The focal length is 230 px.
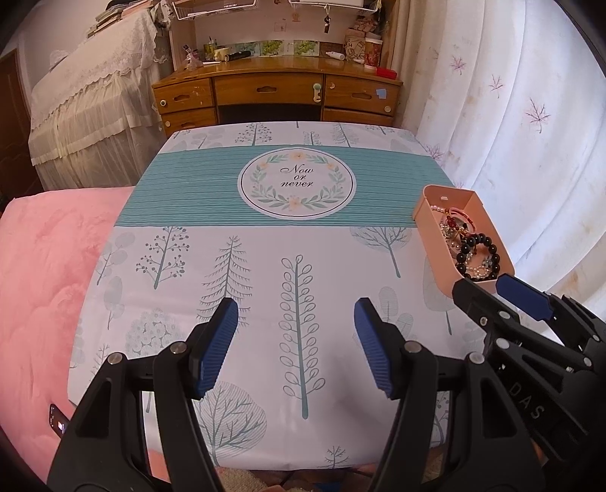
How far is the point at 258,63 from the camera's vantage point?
2.975 feet

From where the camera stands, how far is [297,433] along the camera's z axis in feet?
0.545

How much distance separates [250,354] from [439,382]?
198 mm

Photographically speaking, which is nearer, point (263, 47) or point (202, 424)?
point (202, 424)

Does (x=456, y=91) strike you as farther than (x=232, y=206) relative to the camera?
Yes

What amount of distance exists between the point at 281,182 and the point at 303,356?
0.275m

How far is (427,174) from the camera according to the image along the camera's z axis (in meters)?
0.427

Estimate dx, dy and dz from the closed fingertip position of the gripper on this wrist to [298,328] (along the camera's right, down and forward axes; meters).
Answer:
(0.002, 0.061, 0.106)

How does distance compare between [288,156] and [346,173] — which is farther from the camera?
[288,156]

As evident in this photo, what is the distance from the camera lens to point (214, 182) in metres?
0.388

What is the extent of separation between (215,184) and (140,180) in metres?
0.187

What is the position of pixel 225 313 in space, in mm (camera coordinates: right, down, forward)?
(-33, 35, 102)

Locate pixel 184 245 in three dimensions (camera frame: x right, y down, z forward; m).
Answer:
(-0.157, 0.009, 0.301)

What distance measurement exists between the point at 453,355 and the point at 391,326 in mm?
214

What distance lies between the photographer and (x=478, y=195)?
422mm

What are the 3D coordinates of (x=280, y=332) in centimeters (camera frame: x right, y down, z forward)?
(-1.8, 9.9, 23.4)

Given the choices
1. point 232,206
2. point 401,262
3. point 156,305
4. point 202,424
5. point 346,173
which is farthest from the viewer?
point 346,173

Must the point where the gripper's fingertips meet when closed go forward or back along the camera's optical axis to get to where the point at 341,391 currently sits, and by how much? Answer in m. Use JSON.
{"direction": "forward", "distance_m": 0.063}

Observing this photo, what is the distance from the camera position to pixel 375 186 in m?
0.389

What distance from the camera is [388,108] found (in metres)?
0.895

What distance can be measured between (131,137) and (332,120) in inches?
40.03

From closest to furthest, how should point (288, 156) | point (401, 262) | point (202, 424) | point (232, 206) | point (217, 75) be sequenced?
point (202, 424) < point (401, 262) < point (232, 206) < point (288, 156) < point (217, 75)

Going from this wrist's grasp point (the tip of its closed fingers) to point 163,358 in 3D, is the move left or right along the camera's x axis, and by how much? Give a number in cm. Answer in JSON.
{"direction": "left", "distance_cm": 4.7}

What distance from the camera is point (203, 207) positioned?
348 millimetres

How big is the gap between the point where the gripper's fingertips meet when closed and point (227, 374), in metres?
0.144

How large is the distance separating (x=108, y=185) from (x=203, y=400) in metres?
1.507

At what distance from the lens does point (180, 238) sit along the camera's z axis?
0.308m
